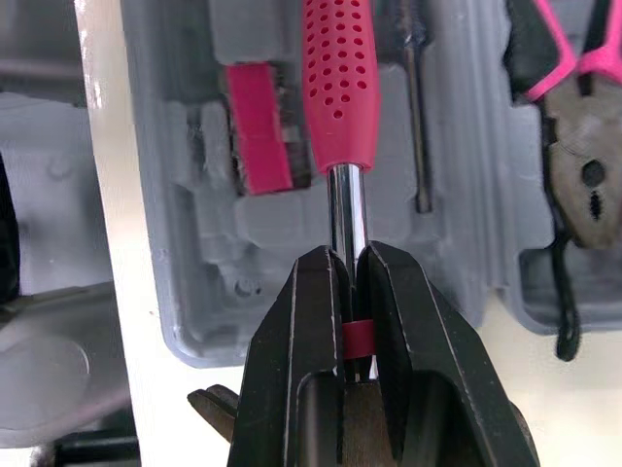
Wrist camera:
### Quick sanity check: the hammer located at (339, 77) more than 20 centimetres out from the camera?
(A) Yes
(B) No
(B)

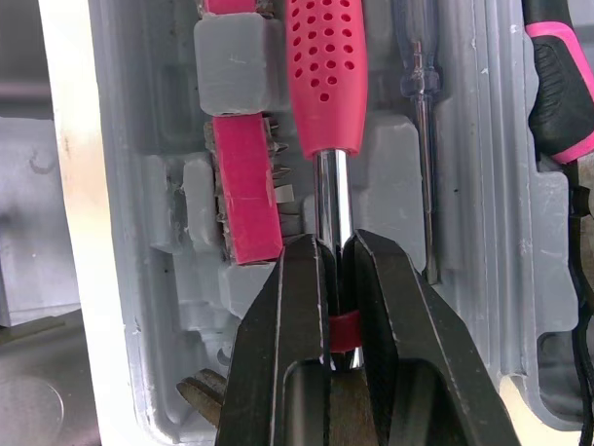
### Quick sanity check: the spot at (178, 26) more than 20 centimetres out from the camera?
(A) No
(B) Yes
(A)

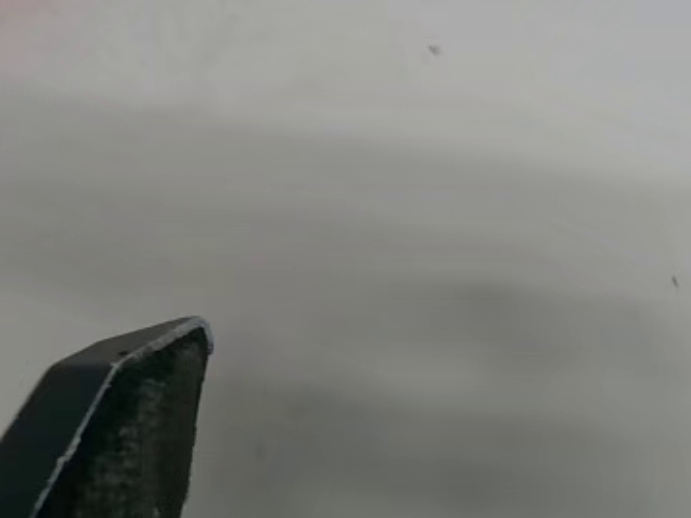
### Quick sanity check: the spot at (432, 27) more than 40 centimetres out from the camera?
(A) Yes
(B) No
(B)

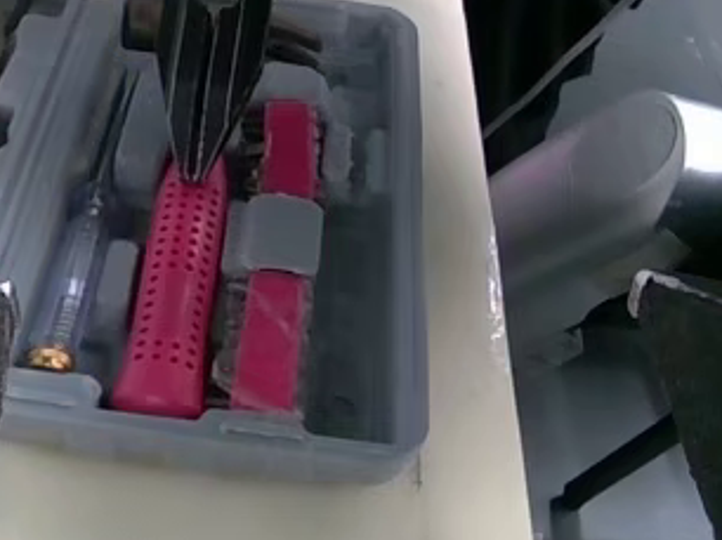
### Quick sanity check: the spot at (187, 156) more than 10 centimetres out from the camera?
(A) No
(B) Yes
(B)

